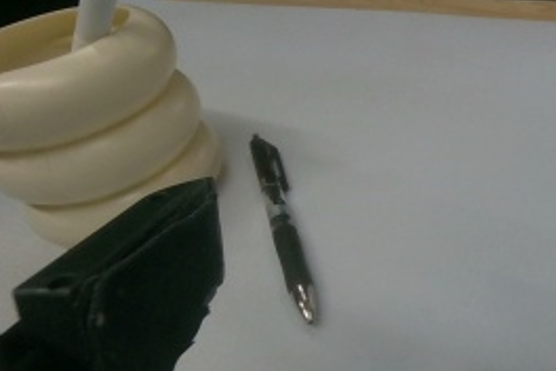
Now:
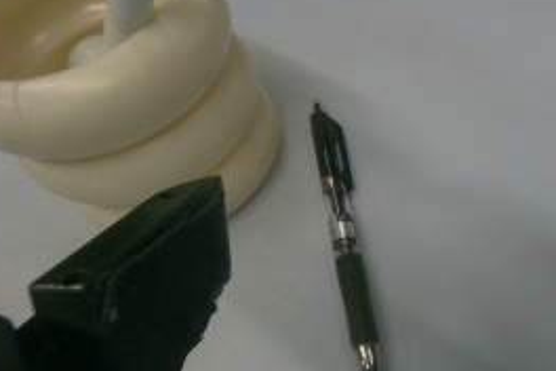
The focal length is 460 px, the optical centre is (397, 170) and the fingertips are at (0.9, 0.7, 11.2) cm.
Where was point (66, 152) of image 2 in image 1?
[33, 139]
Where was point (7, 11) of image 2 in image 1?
out of view
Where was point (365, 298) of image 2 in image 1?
[299, 254]
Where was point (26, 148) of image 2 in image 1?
out of view
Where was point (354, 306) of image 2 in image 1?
[288, 259]
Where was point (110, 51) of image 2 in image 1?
[78, 51]
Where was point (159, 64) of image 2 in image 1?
[116, 62]
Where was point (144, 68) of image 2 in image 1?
[107, 65]
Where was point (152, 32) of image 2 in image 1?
[113, 39]
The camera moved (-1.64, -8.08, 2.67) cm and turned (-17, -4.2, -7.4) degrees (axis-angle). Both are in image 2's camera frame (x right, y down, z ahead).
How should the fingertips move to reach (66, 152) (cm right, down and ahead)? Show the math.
In image 1: (33, 139)
Lens distortion: small
With the camera's turn undone = (33, 139) rotated by (17, 4.2, 7.4) degrees = (75, -47)
Shift in y = -47 - 152 = -199 px
Pixels from centre = -47 - 170 = -217 px
Depth = (focal length * move down - pixels from centre * move ahead) / shift = (460 * (-8.08) - (-217) * 2.67) / (-199) = (-3716.8 - (-579.39)) / (-199) = -3137.41 / (-199) = 15.8 cm
Right of the camera = (x - centre x) * depth / focal length = (66 - 397) * 15.8 / 460 = -11.4 cm
Down from the camera = (y - centre y) * depth / focal length = (152 - 170) * 15.8 / 460 = -0.6 cm
Offset = (right, down, depth) - fingertips = (-11.4, -0.6, 15.8) - (0.9, 0.7, 11.2) = (-12.3, -1.3, 4.6) cm
Would the fingertips close on that exact spot? no
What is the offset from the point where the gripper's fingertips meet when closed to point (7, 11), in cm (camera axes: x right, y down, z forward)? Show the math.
In image 1: out of view, so can't triangulate
Estimated depth ≈ 18.0 cm
Right of the camera ≈ -15.4 cm
Down from the camera ≈ -6.3 cm
Offset = (right, down, depth) - fingertips = (-15.4, -6.3, 18.0) - (0.9, 0.7, 11.2) = (-16.3, -7.0, 6.8) cm
Would the fingertips close on that exact spot? no
